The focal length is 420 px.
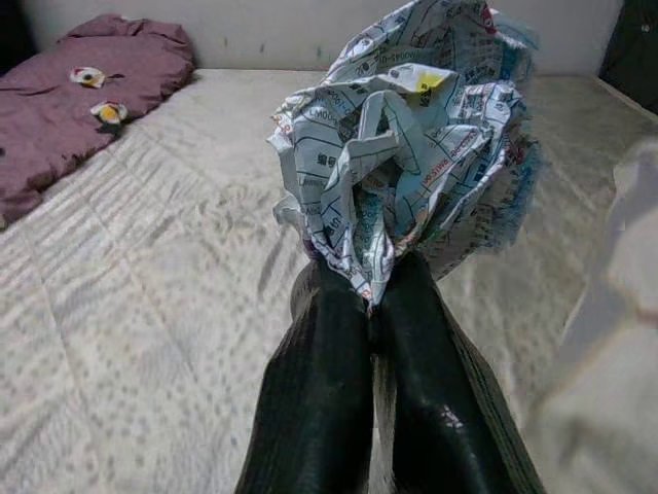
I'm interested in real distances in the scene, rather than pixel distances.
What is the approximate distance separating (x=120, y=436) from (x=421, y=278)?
15.60 inches

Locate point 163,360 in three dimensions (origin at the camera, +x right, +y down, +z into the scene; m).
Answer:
(-0.172, 0.122, 0.442)

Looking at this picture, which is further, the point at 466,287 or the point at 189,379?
the point at 466,287

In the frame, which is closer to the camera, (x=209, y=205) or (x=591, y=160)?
(x=209, y=205)

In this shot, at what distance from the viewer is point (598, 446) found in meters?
0.296

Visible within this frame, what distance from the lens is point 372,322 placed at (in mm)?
73

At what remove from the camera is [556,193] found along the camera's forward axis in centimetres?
71.1

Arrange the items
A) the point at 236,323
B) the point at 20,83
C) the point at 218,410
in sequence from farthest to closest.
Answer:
the point at 20,83
the point at 236,323
the point at 218,410

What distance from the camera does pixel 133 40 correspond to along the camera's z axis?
1288 mm

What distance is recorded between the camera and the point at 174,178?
773mm

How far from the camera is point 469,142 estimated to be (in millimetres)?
94

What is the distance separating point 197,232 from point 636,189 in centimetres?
59.2

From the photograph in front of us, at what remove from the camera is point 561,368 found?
0.337 m

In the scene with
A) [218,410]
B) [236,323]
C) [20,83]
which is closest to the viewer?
[218,410]

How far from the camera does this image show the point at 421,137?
9.4 cm

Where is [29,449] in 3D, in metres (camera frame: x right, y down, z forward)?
(-0.261, 0.179, 0.370)

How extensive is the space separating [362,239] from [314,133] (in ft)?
0.080

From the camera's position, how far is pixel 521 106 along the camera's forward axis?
10.0 centimetres

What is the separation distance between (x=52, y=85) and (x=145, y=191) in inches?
26.09

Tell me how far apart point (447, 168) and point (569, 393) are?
0.956 feet

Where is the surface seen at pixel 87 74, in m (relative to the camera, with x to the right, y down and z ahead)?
(-0.673, -0.478, 1.178)

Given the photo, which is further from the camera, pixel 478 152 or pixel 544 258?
pixel 544 258

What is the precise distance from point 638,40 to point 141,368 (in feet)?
4.335
